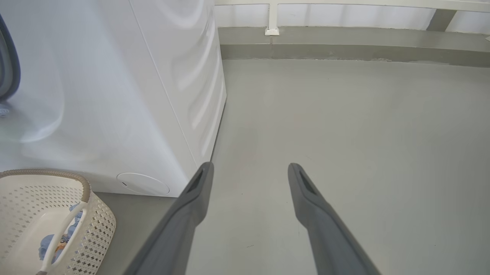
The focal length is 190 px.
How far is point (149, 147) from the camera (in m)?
0.283
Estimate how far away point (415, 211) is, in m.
0.387
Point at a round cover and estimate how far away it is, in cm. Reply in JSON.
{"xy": [142, 183], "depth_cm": 38.3}
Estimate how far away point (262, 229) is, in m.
0.387
